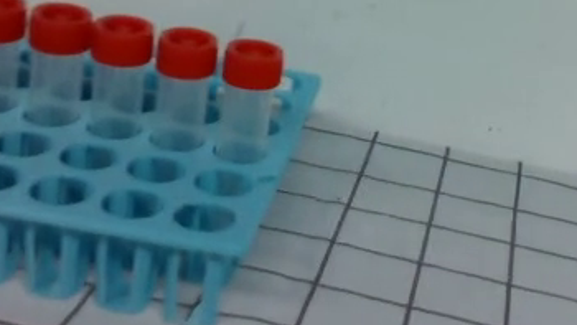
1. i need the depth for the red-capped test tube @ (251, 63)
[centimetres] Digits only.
53
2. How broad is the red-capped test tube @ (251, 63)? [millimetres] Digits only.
27
